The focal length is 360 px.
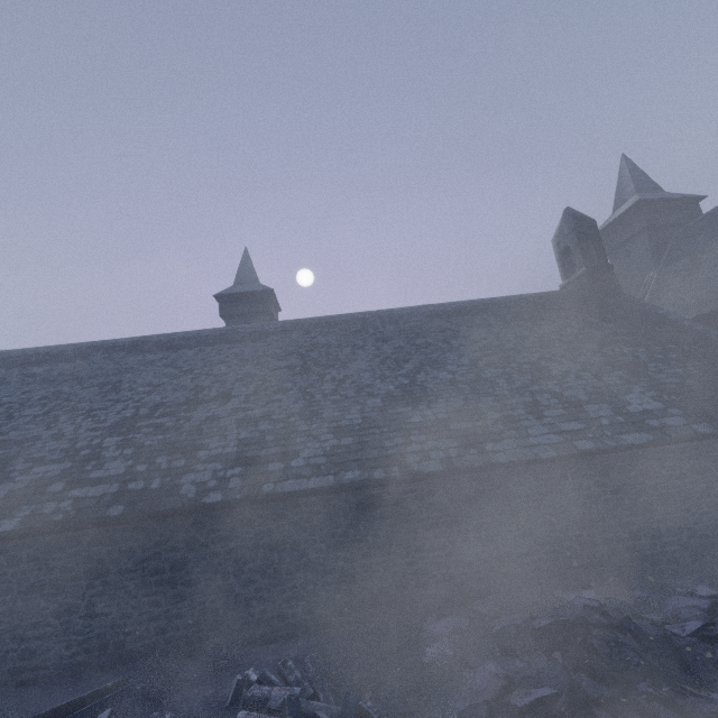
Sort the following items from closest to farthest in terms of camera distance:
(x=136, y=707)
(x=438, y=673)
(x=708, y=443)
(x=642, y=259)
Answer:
(x=438, y=673), (x=136, y=707), (x=708, y=443), (x=642, y=259)

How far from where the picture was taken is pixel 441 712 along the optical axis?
4.67m

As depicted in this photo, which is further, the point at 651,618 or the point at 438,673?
the point at 651,618

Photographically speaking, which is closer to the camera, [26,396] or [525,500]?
[525,500]

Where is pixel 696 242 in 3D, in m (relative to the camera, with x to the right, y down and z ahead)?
(18.18, -6.26, 19.36)

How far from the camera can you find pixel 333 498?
7.96 meters

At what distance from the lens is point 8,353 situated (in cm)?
1449

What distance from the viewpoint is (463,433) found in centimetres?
898

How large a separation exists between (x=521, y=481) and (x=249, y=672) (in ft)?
21.3

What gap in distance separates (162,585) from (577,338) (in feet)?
45.7

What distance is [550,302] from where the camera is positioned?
15391mm

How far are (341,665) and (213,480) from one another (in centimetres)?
442

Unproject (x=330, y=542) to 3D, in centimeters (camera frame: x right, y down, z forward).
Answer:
(-62, 396, 775)

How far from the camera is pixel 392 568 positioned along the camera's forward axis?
25.3ft

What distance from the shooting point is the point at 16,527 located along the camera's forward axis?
24.3 feet

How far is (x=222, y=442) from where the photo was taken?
30.2 feet

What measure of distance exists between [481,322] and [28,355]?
1819 centimetres

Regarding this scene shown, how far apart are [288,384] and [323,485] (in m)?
4.26

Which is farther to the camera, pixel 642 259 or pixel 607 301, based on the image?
pixel 642 259

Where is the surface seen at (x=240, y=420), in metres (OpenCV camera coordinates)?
(-3.27, 1.69, 9.92)

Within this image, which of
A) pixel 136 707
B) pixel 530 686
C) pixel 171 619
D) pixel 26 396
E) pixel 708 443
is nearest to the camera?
pixel 530 686

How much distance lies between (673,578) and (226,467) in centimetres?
975

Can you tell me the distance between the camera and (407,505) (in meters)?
8.00
